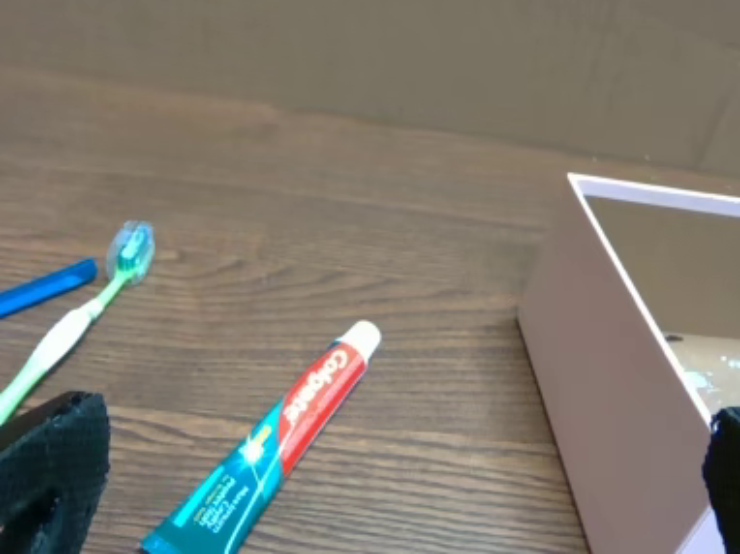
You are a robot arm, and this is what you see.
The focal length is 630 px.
To focus on the toothpaste tube seen at [212, 523] instead of the green toothbrush seen at [128, 256], should a photographer set the lens farther or nearer?
nearer
If a rail moved the gripper sideways until it reached the green toothbrush seen at [128, 256], would it carry the gripper right or left in the camera image?
left
If this photo were flipped top-to-bottom, on which side would the green toothbrush seen at [128, 256] appear, left or right?
left
